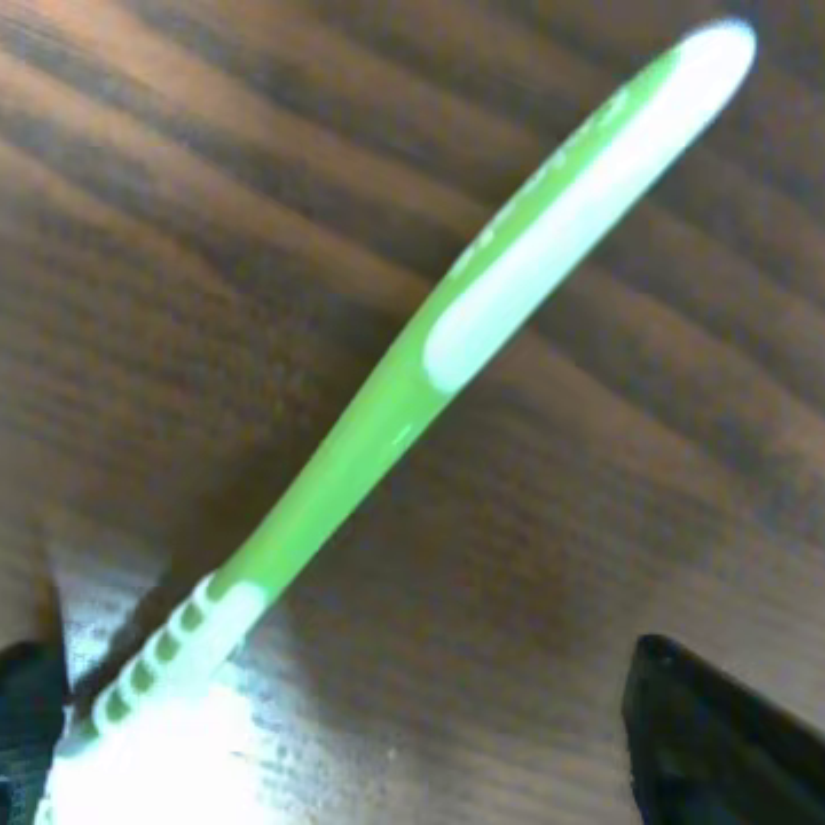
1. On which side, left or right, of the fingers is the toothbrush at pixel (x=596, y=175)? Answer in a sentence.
Horizontally, the toothbrush is offset from the gripper to the right.
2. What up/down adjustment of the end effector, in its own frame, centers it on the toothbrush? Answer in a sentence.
In the gripper's frame, the toothbrush sits relative to its pointing line, up or down, at 6.0 centimeters up.
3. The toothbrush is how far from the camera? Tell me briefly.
The toothbrush appears at a camera distance of 7.9 centimeters.
